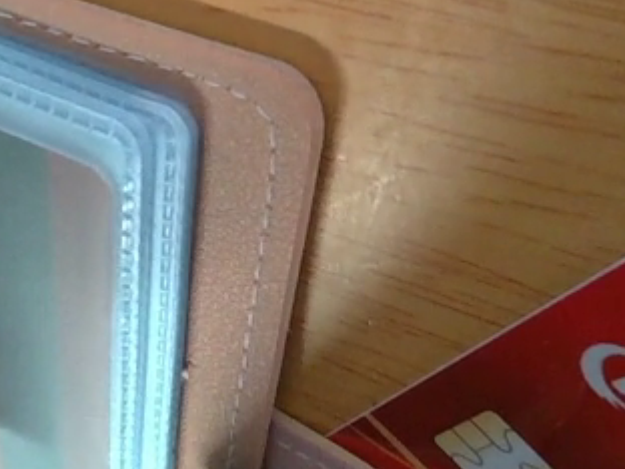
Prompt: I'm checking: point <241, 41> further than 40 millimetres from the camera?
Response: Yes

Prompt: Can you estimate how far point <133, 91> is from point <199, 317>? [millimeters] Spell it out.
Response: Twenty-five millimetres

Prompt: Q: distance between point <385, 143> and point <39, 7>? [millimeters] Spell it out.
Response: Thirty-five millimetres

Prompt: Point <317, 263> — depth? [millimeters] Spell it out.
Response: Seventy-five millimetres

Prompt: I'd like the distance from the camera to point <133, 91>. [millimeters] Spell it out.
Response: Sixty-eight millimetres

